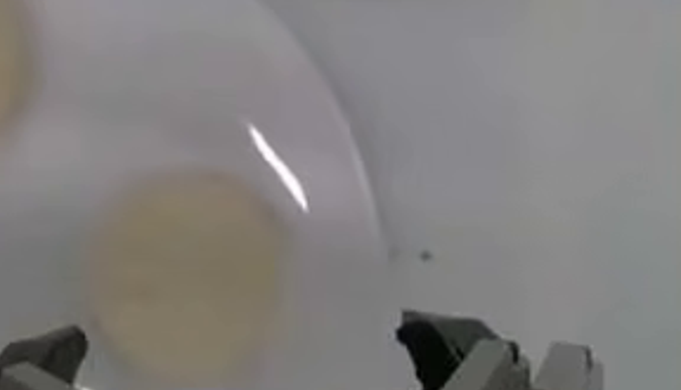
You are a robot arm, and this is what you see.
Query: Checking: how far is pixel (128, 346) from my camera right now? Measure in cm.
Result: 31.3
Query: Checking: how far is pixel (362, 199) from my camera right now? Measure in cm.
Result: 36.1
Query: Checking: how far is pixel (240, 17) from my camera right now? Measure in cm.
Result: 33.4
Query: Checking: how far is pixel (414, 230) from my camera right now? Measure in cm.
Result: 39.4
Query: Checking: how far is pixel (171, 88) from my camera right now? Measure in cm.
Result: 32.4
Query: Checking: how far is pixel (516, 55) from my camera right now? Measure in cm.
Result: 43.8
